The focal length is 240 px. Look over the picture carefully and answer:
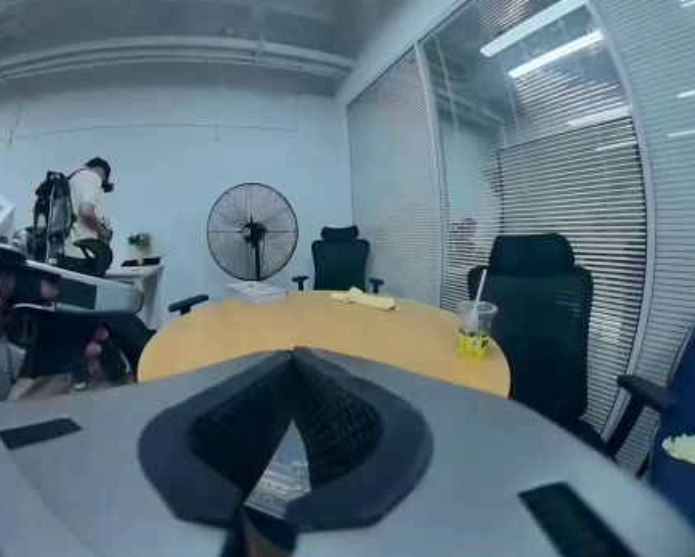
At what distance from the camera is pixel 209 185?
192.7cm

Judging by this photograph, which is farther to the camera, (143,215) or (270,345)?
(143,215)

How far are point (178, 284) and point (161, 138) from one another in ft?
4.812

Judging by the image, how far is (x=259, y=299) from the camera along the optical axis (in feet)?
3.125

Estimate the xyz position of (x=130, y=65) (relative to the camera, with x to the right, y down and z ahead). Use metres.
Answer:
(-2.177, -2.145, 1.222)

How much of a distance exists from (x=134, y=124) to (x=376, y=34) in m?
2.515

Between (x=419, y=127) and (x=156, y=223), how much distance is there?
238.5 centimetres

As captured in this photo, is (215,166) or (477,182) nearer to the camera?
(477,182)

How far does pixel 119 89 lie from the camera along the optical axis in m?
1.249

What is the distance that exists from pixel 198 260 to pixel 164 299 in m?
0.513

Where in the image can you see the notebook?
(276, 483)

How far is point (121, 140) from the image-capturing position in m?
1.411

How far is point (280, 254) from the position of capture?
1.862m

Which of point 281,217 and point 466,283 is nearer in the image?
point 466,283

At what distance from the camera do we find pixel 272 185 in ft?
7.209

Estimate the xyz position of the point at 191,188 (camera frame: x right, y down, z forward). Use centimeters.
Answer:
(-145.7, -81.4, 185.5)

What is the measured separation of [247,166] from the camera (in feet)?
6.767

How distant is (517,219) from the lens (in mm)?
1110
